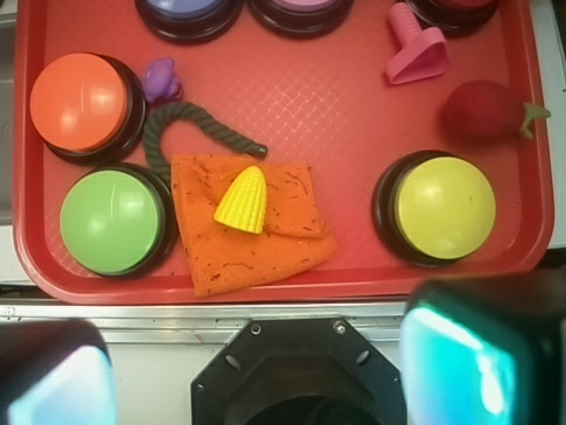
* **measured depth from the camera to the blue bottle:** not found
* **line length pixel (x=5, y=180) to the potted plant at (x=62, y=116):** potted plant not visible
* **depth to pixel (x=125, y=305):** 27.6 cm
